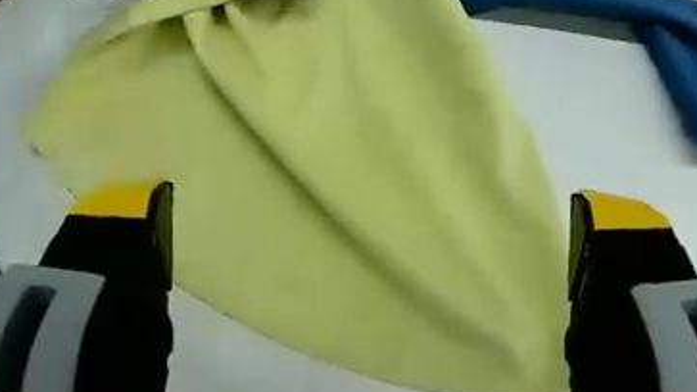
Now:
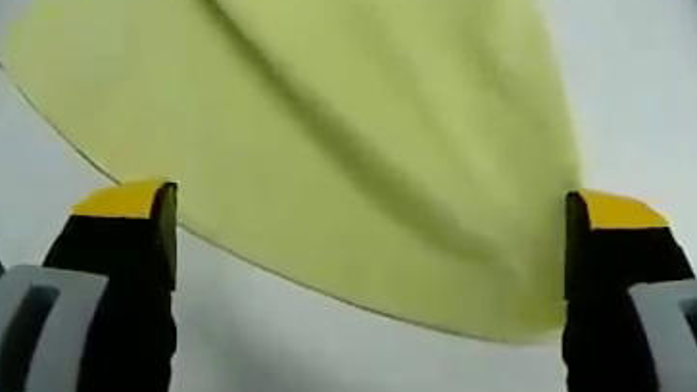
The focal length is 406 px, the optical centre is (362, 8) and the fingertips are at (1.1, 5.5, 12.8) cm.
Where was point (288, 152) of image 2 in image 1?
[298, 243]
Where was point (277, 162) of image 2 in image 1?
[286, 250]
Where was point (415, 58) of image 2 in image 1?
[409, 165]
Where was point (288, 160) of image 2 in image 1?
[297, 249]
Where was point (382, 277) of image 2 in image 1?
[383, 346]
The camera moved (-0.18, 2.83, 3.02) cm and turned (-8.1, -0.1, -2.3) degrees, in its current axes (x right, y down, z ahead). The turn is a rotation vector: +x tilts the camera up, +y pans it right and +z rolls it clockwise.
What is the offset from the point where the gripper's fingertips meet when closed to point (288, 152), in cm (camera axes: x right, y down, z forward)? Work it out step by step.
In image 1: (298, 243)
Lens distortion: too large to triangulate
Depth by eye ≈ 13.8 cm
Right of the camera ≈ -2.7 cm
Down from the camera ≈ 5.2 cm
From the fingertips = (right, down, depth) - fingertips = (-2.7, 5.2, 13.8) - (1.1, 5.5, 12.8) = (-3.8, -0.3, 1.0) cm
Between the fingers? maybe
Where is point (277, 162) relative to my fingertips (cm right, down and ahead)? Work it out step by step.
In image 1: (286, 250)
Lens distortion: too large to triangulate
Depth by eye ≈ 13.6 cm
Right of the camera ≈ -3.1 cm
Down from the camera ≈ 5.5 cm
From the fingertips = (right, down, depth) - fingertips = (-3.1, 5.5, 13.6) - (1.1, 5.5, 12.8) = (-4.2, 0.0, 0.8) cm
Between the fingers? maybe
